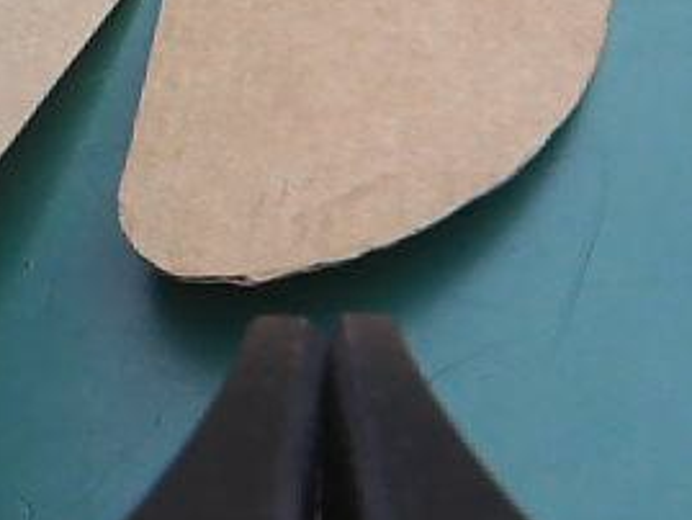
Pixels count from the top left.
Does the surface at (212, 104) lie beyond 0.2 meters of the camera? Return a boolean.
true
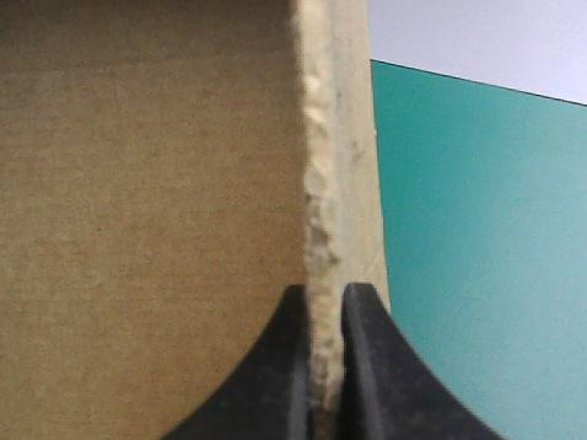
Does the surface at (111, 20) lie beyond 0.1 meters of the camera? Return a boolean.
true
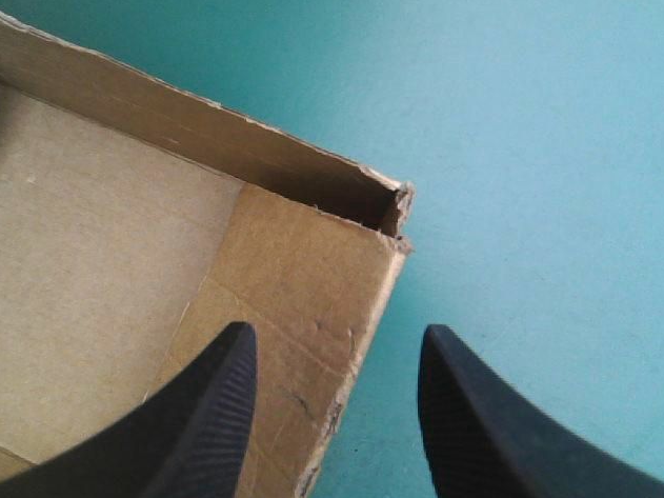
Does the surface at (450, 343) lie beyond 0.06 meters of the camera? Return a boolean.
true
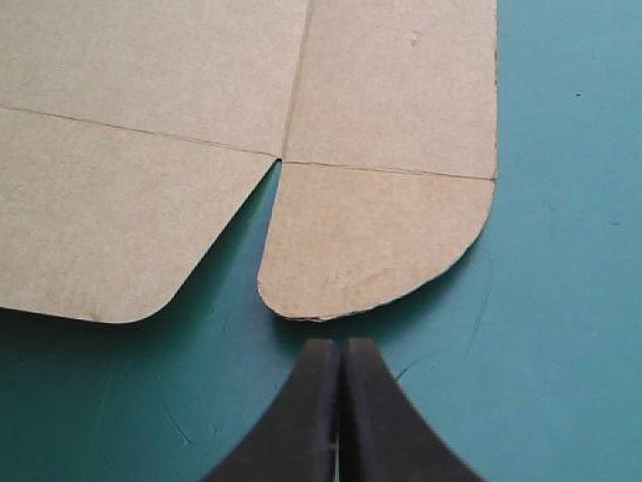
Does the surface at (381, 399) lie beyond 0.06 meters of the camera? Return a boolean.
true
